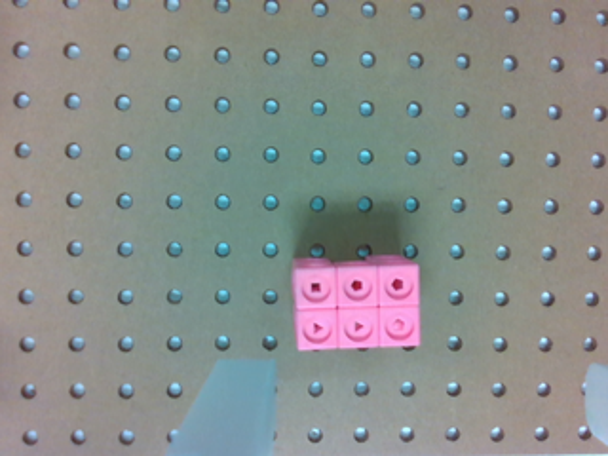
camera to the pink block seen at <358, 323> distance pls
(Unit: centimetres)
I'd say 27.8 centimetres.
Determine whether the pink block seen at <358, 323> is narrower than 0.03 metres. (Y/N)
Y
